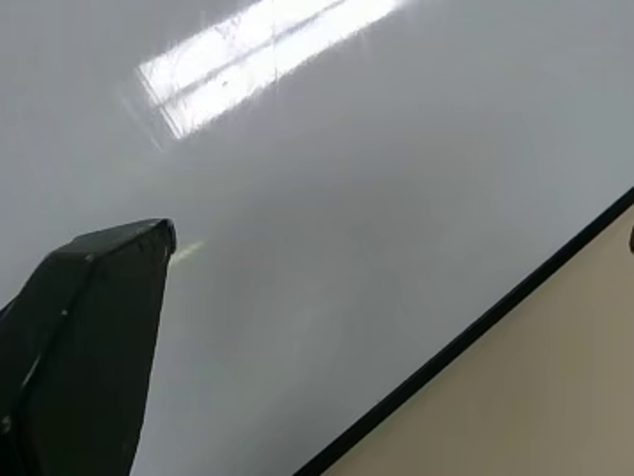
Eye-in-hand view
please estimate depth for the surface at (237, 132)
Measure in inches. 7.2 inches
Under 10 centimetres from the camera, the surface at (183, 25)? No
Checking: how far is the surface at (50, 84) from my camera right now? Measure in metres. 0.167 metres
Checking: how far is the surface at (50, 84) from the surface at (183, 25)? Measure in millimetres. 37 millimetres
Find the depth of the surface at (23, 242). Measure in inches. 6.4 inches
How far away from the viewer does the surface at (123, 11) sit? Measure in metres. 0.174 metres
